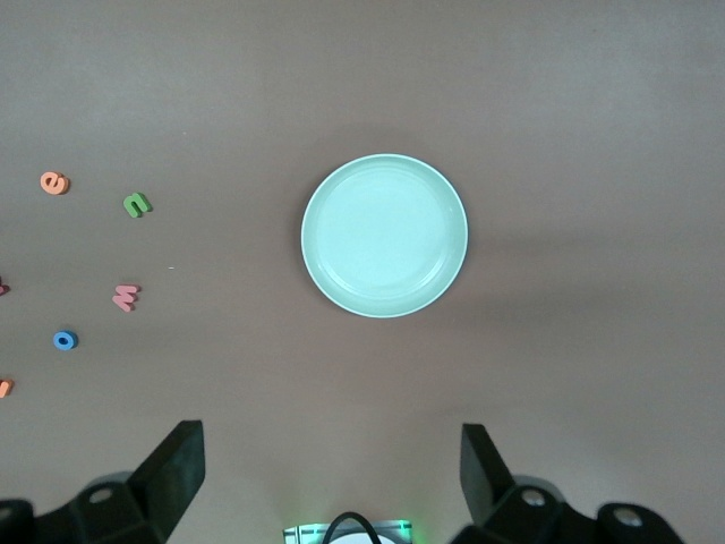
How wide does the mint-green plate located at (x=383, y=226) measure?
19.7 centimetres or so.
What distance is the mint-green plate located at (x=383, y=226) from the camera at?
53.7 centimetres or so.
